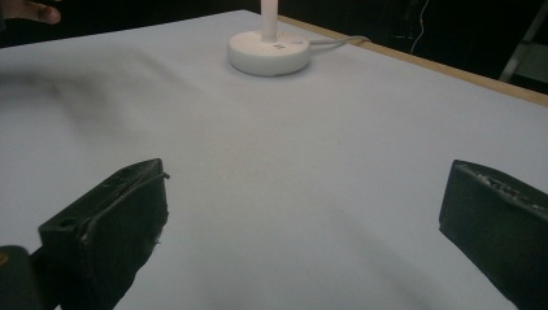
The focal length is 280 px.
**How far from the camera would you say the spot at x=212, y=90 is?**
It's 13.2 inches away.

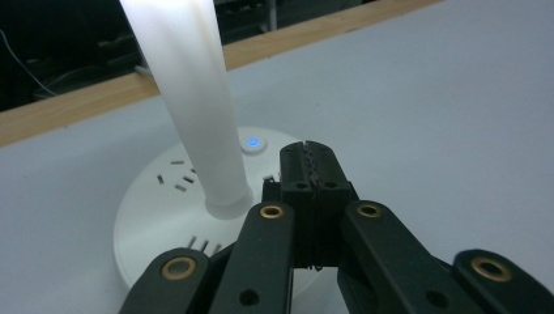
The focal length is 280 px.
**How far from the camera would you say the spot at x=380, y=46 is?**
It's 12.2 inches away.

